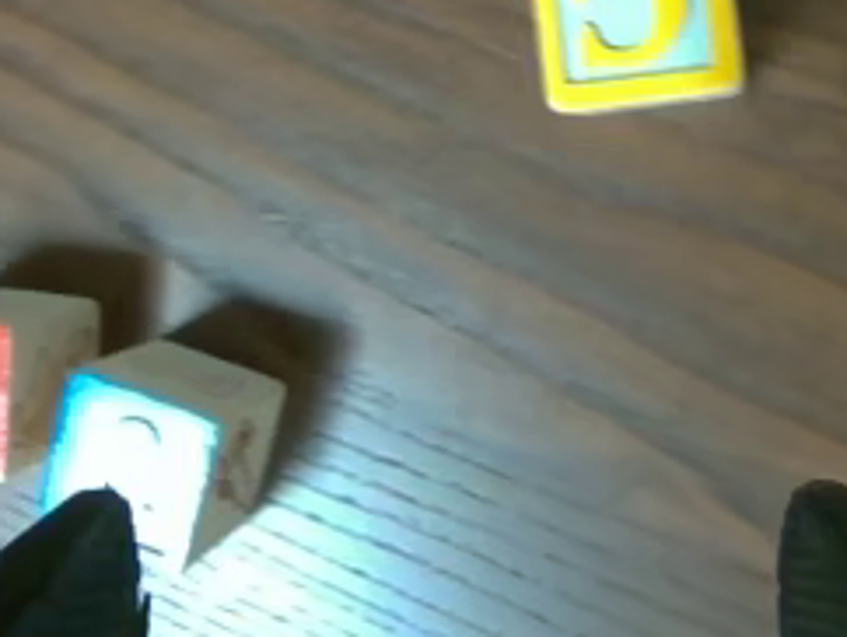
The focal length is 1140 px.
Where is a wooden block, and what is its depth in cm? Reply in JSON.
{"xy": [169, 411], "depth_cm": 19.3}
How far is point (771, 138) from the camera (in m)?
0.197
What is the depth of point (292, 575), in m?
0.221
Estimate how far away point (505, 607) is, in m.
0.210
